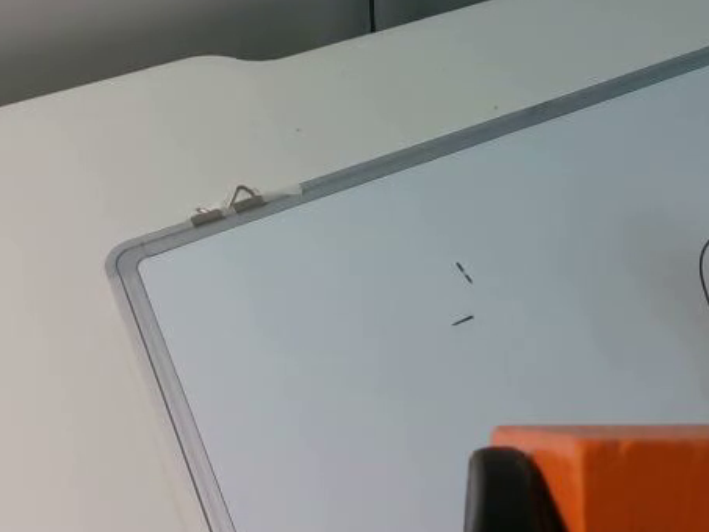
**Which one is closer up, the orange cube at (705, 507) or the whiteboard at (345, 381)?**
the orange cube

**Checking: how far is the point at (111, 21) from my camera right now?**
71 centimetres

**what depth is the point at (396, 32) at**
71 centimetres

**Which one is farther, camera-wise: the point at (384, 52) or the point at (146, 445)?**
the point at (384, 52)

**Nearer to camera: the point at (201, 219), or the point at (166, 53)?**
the point at (201, 219)

**distance camera the point at (540, 501)**
10 centimetres

